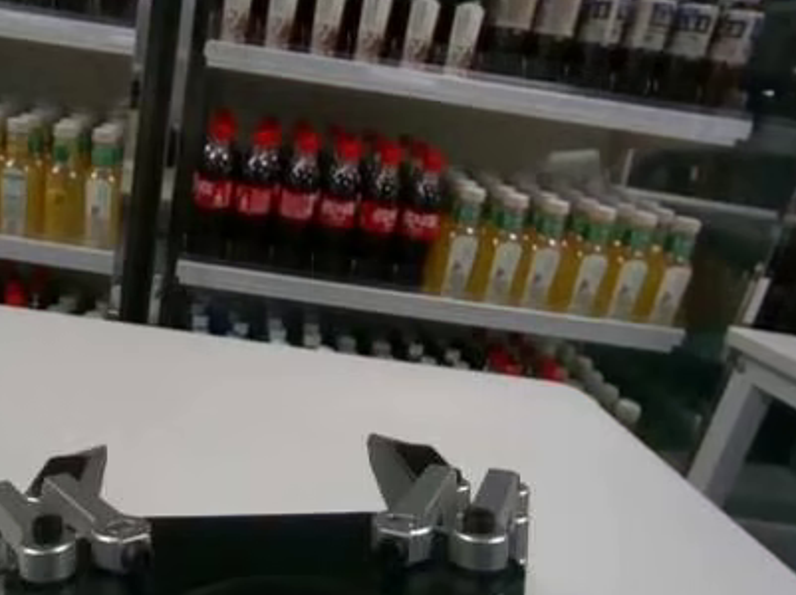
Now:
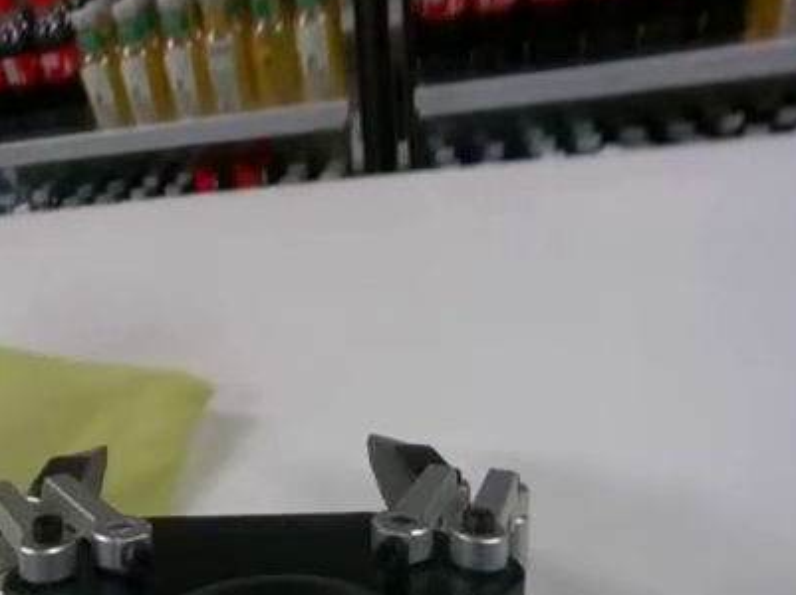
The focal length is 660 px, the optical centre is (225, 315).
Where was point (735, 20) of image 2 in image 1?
[417, 276]
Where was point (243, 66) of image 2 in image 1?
[34, 198]
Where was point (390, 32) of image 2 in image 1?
[159, 205]
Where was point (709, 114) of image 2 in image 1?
[405, 340]
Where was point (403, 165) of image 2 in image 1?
[154, 321]
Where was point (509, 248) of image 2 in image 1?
[165, 399]
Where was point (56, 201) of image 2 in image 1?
out of view
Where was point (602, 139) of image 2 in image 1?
[321, 341]
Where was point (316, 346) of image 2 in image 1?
out of view
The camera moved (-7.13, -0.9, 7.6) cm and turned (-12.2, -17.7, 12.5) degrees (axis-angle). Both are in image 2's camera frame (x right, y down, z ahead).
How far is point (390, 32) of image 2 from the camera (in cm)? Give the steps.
Same point in image 1: (159, 205)
Lens distortion: small
With the camera's turn undone = (159, 205) rotated by (12.2, 17.7, -12.5) degrees = (326, 46)
Shift in x = 326 - 390 = -64 px
Pixels from centre = 326 - 225 = 101 px
Depth = (focal length · move right - pixels from centre · move ahead) / shift = (660 · (-7.13) - 101 · 7.6) / (-64) = (-4705.8 - 767.6) / (-64) = -5473.4 / (-64) = 85.5 cm
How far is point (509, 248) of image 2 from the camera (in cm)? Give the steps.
Same point in image 1: (165, 399)
Lens distortion: small
With the camera's turn undone = (165, 399) rotated by (12.2, 17.7, -12.5) degrees = (375, 247)
Shift in x = 375 - 509 = -134 px
Pixels from centre = 375 - 225 = 150 px
Depth = (focal length · move right - pixels from centre · move ahead) / shift = (660 · (-7.13) - 150 · 7.6) / (-134) = (-4705.8 - 1140) / (-134) = -5845.8 / (-134) = 43.6 cm
